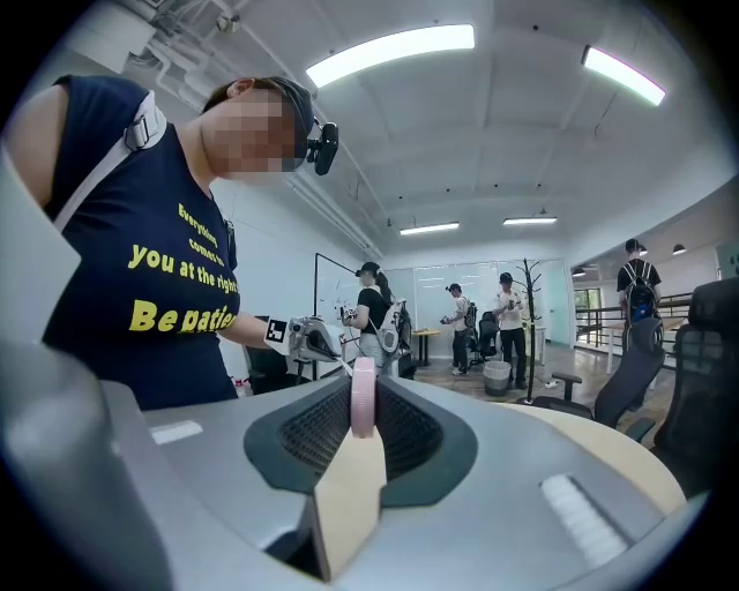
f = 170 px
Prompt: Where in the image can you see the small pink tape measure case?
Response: (363, 396)

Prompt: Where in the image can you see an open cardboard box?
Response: Not in frame

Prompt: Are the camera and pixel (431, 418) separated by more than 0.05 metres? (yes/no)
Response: Yes

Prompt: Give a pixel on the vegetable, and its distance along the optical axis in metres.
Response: Not in this picture

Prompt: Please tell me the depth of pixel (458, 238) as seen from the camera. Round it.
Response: 4.2 metres

